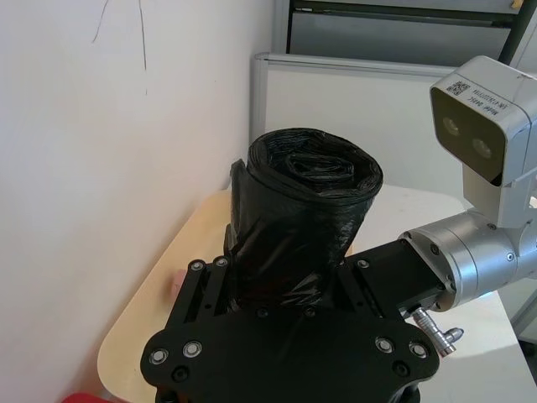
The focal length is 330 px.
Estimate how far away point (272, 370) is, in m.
0.11
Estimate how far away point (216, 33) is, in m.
0.55
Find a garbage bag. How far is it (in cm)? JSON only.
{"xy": [304, 192], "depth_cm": 11.4}
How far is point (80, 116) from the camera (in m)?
0.28
